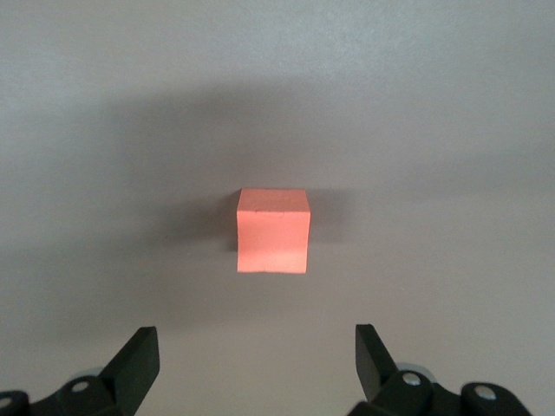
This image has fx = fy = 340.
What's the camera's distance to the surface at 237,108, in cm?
31.3 centimeters from the camera.
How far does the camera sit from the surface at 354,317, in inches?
Its depth is about 15.8 inches.
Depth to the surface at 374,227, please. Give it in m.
It's 0.358 meters away.
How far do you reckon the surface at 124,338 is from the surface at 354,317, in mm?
Approximately 284 millimeters.
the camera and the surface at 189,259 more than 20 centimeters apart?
yep
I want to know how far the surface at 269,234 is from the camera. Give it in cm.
29.3 centimeters from the camera.
